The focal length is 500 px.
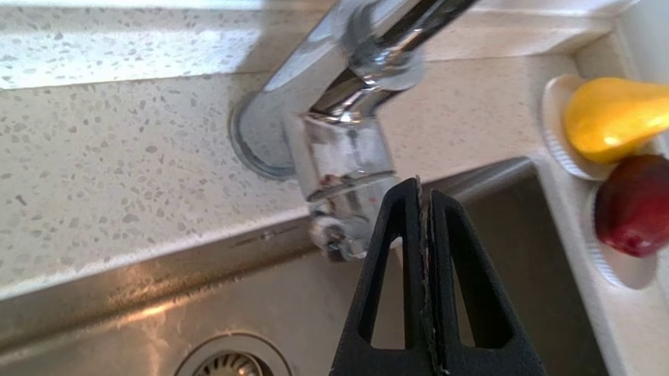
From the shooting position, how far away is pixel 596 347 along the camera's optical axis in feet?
1.391

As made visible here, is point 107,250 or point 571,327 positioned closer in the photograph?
point 107,250

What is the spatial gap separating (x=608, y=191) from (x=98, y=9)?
1.273ft

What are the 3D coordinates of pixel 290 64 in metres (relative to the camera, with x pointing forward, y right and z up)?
(0.235, -0.018, 0.055)

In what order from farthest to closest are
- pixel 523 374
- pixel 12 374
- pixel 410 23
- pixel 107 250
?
pixel 12 374 → pixel 107 250 → pixel 410 23 → pixel 523 374

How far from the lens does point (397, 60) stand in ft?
0.663

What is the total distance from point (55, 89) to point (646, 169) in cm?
41.5

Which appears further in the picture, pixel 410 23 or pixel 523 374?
pixel 410 23

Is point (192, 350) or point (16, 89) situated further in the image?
point (192, 350)

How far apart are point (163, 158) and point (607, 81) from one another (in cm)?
37.2

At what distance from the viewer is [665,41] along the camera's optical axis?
1.477 ft

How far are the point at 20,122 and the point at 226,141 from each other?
0.092 m

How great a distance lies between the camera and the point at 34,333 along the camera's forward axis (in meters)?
0.397

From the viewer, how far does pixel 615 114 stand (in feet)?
1.343

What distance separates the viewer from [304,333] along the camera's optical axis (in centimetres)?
51.7

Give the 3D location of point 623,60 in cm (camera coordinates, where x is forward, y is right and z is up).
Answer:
(47.1, 27.8, 12.2)

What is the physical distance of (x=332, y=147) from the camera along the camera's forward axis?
235 millimetres

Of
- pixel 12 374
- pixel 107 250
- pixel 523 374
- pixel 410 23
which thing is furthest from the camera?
pixel 12 374

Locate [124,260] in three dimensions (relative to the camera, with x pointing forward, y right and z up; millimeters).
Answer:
(235, -93, -33)

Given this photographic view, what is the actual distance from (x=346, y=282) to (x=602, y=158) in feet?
0.941

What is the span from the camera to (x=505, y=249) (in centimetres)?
47.9

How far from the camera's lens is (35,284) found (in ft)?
0.707

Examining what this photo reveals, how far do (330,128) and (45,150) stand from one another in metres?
0.126
